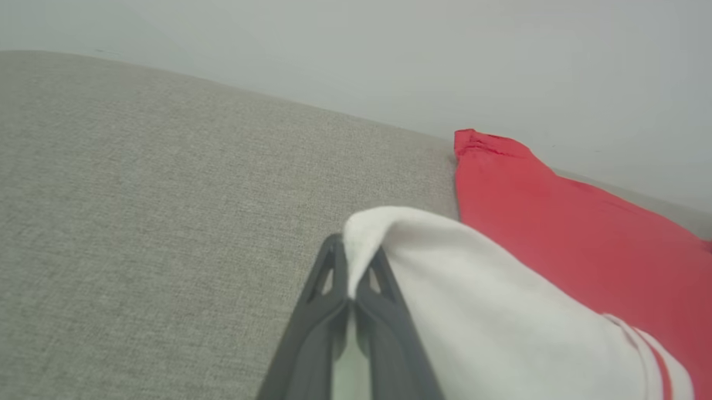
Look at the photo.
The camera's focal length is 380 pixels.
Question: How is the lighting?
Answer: Soft and even, slightly hazy

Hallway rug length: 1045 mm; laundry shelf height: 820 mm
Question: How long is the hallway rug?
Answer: 1045 mm

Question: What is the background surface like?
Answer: Grey, woven-looking fabric

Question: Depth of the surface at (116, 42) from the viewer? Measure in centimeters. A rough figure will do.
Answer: 53 centimetres

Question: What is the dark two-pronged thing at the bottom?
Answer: It is the gripper, with its two jaws pointing into the scene.

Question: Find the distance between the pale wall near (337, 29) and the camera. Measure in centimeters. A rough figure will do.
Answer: 51 centimetres

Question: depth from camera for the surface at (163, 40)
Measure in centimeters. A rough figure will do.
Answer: 53 centimetres

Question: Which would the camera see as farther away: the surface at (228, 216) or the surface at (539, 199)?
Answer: the surface at (539, 199)

